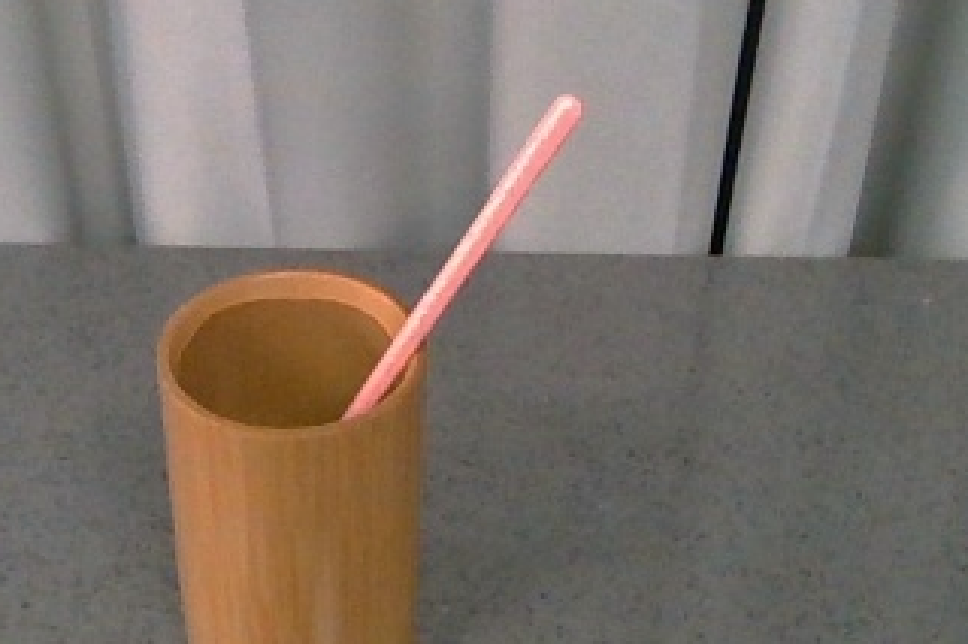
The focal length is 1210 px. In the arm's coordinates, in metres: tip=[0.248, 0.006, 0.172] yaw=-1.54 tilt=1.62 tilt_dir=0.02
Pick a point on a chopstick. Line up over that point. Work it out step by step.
Chopstick: pixel (458, 258)
Where the gripper would land: below the picture
Offset right in the picture ≈ 0.017 m
Offset up in the picture ≈ 0.214 m
Picture right, in the arm's axes = (cos(yaw), sin(yaw)) = (cos(-1.54), sin(-1.54)) = (0.031, -1.000)
Picture up, in the arm's axes = (-sin(yaw), cos(yaw)) = (1.000, 0.031)
Move = offset right · picture right + offset up · picture up = 0.017 · (0.031, -1.000) + 0.214 · (1.000, 0.031) = (0.215, -0.010) m
Goal = tip + move = (0.248, 0.006) + (0.215, -0.010) = (0.463, -0.004) m
Distance to move = √(0.215² + (-0.010)²) = 0.215 m
Lined up before the move (within 0.02 m)? 0.215 ≥ 0.02, so no
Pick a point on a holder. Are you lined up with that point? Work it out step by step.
Holder: pixel (291, 509)
Where the gripper would land: below the picture
Offset right in the picture ≈ -0.031 m
Offset up in the picture ≈ 0.182 m
Picture right, in the arm's axes = (cos(yaw), sin(yaw)) = (cos(-1.54), sin(-1.54)) = (0.031, -1.000)
Picture up, in the arm's axes = (-sin(yaw), cos(yaw)) = (1.000, 0.031)
Move = offset right · picture right + offset up · picture up = -0.031 · (0.031, -1.000) + 0.182 · (1.000, 0.031) = (0.181, 0.037) m
Goal = tip + move = (0.248, 0.006) + (0.181, 0.037) = (0.429, 0.043) m
Distance to move = √(0.181² + 0.037²) = 0.185 m
Lined up (within 0.02 m)? 0.185 ≥ 0.02, so no
